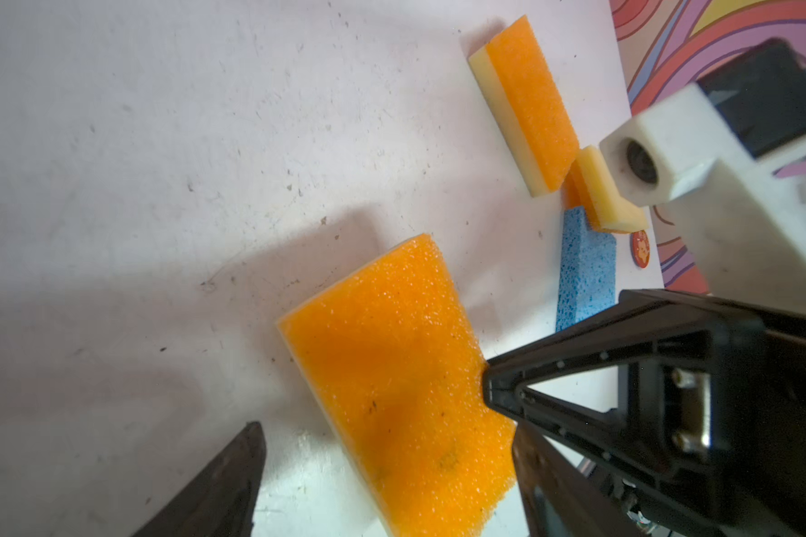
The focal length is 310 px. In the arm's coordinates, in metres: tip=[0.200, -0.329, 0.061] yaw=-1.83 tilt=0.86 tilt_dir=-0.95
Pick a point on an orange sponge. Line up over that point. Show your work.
Orange sponge: at (387, 359)
Where the gripper would land: (364, 432)
Gap right in the image ≈ 0.009 m
Gap up in the image ≈ 0.022 m
Image right, in the arm's axes = (cos(yaw), sin(yaw)) = (cos(-1.83), sin(-1.83)) = (-0.256, -0.967)
Image up, in the arm's axes = (-sin(yaw), cos(yaw)) = (0.967, -0.256)
Move = gap right * image right + gap up * image up = 0.009 * (-0.256, -0.967) + 0.022 * (0.967, -0.256) = (0.019, -0.014) m
Target = tip + move = (0.200, -0.329) + (0.019, -0.014) = (0.219, -0.343) m
Length of the move = sqrt(0.019^2 + (-0.014)^2) = 0.024 m
Already lined up (within 0.02 m)? 0.024 >= 0.02, so no
